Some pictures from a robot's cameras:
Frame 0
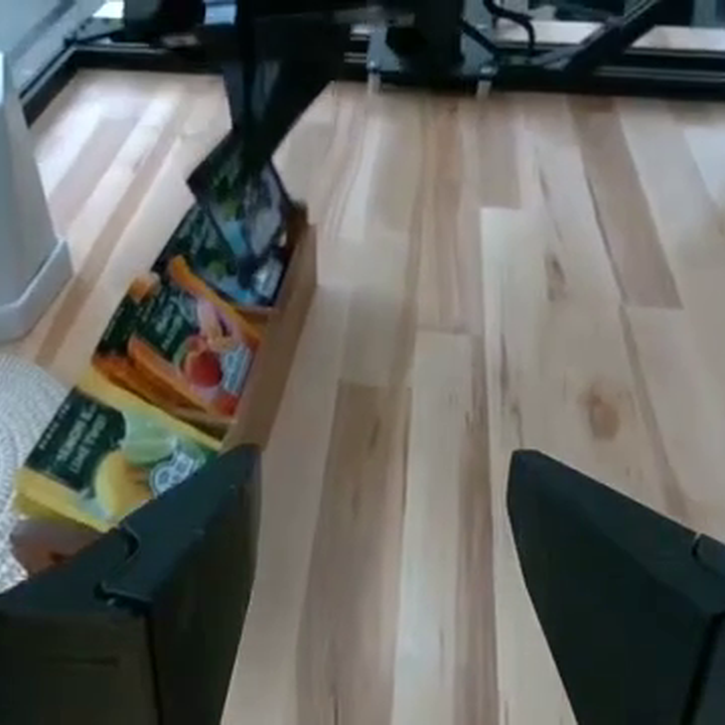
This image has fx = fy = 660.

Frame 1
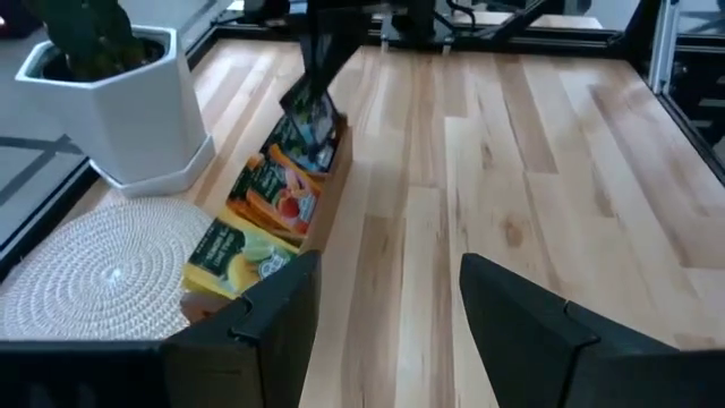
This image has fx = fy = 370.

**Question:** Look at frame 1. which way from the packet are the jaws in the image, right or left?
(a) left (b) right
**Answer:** (b)

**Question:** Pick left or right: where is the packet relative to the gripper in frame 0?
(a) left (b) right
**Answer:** (a)

